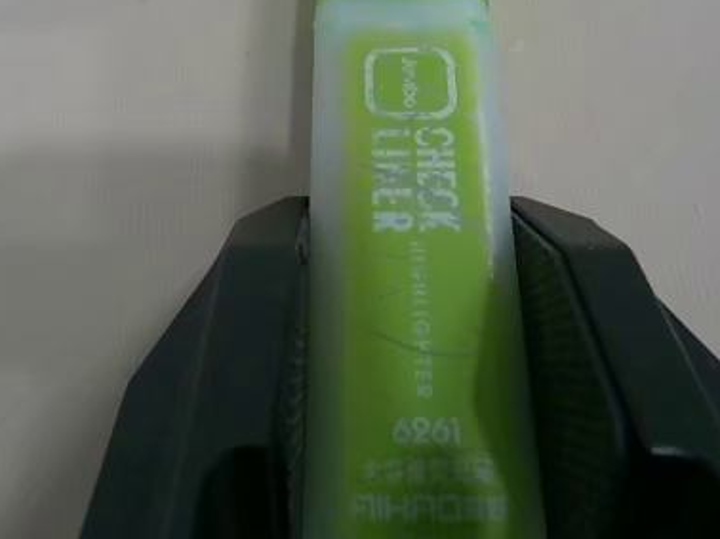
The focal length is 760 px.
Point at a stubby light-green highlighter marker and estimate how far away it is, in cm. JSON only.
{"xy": [421, 467], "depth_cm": 7.4}
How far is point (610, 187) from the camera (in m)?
0.10
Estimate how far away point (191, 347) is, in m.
0.07
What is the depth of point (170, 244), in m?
0.10
